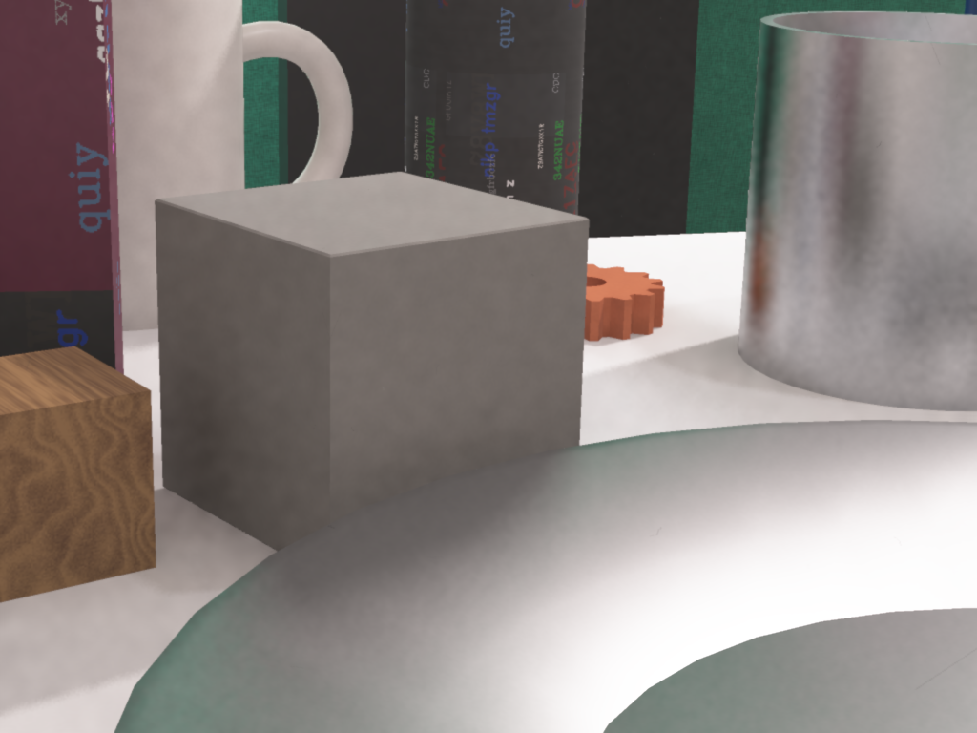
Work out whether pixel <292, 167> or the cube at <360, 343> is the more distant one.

pixel <292, 167>

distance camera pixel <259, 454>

31.3 centimeters

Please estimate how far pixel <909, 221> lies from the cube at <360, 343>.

15.9 centimeters

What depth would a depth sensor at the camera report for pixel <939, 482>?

31.8 centimeters

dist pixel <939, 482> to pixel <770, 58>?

13.9 centimeters

